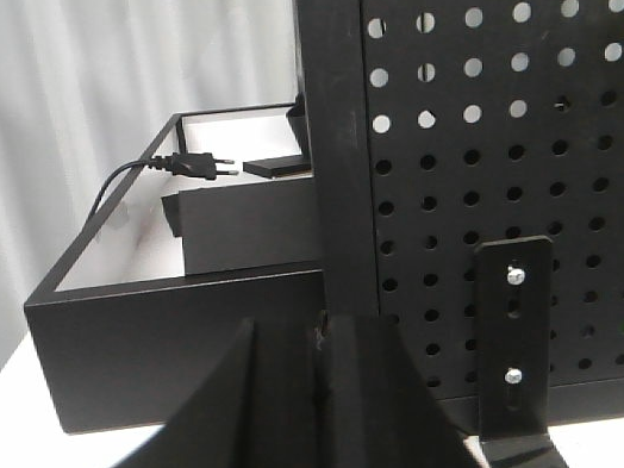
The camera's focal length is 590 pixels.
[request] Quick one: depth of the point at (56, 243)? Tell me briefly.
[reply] From where the picture was taken, the point at (56, 243) is about 0.993 m away.
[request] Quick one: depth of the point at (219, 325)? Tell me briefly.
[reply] From where the picture was taken, the point at (219, 325) is about 0.264 m away.
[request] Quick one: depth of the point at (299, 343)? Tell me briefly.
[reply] From where the picture was taken, the point at (299, 343) is about 0.098 m away.
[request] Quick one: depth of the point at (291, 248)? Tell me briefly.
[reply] From where the picture was taken, the point at (291, 248) is about 0.266 m away.
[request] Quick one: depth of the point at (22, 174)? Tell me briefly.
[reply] From where the picture was taken, the point at (22, 174) is about 0.926 m away.
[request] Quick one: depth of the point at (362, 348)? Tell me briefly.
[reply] From where the picture was taken, the point at (362, 348) is about 0.097 m away.
